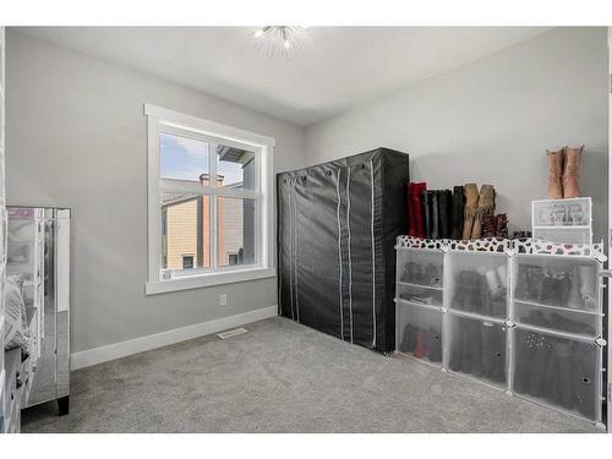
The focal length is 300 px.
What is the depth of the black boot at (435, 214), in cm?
235.4
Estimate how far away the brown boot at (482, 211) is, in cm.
216.4
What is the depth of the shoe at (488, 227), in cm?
210.7
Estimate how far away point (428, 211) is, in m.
2.398
